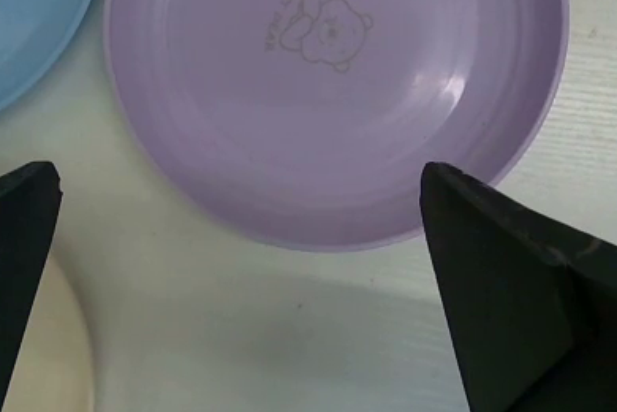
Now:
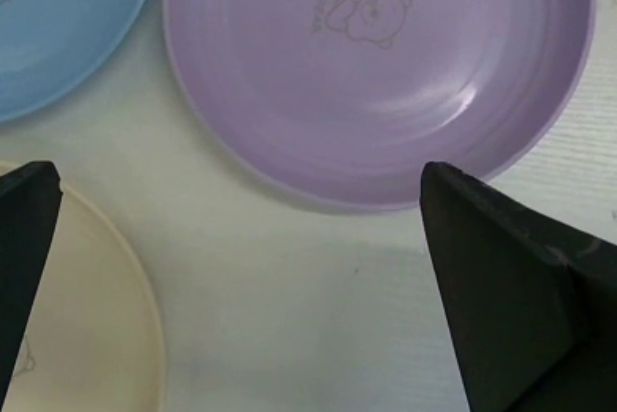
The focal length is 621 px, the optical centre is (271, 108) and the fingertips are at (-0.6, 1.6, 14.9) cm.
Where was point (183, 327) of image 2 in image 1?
[117, 354]
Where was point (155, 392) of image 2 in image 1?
out of view
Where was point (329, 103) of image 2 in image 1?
[283, 128]
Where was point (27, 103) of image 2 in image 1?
out of view
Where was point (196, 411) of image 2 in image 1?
out of view
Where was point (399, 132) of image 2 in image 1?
[358, 161]
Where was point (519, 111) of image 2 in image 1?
[486, 142]
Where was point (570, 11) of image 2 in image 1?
[543, 37]
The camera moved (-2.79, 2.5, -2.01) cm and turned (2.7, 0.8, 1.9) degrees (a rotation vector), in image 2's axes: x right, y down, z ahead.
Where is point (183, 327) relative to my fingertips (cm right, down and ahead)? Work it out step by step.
In image 1: (117, 354)
Lens distortion: small
Corrected for the turn = (117, 354) rotated by (-2.7, -0.8, -1.9) degrees = (113, 395)
Shift in x = 113 - 183 = -70 px
Pixels from centre = 113 - 271 = -158 px
Depth = (focal length * move right - pixels from centre * move ahead) / shift = (621 * (-2.79) - (-158) * (-2.01)) / (-70) = (-1732.59 - 317.58) / (-70) = -2050.17 / (-70) = 29.3 cm
Right of the camera = (x - centre x) * depth / focal length = (183 - 271) * 29.3 / 621 = -4.2 cm
Down from the camera = (y - centre y) * depth / focal length = (327 - 108) * 29.3 / 621 = 10.3 cm
Offset = (right, down, depth) - fingertips = (-4.2, 10.3, 29.3) - (-0.6, 1.6, 14.9) = (-3.6, 8.7, 14.4) cm
Is that point where the fingertips would close? no
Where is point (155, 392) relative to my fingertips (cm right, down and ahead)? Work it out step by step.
In image 1: out of view, so can't triangulate
Estimated depth ~ 29.1 cm
Right of the camera = (x - centre x) * depth / focal length = (155 - 271) * 29.1 / 621 = -5.4 cm
Down from the camera = (y - centre y) * depth / focal length = (392 - 108) * 29.1 / 621 = 13.3 cm
Offset = (right, down, depth) - fingertips = (-5.4, 13.3, 29.1) - (-0.6, 1.6, 14.9) = (-4.8, 11.7, 14.2) cm
Is that point where the fingertips would close? no
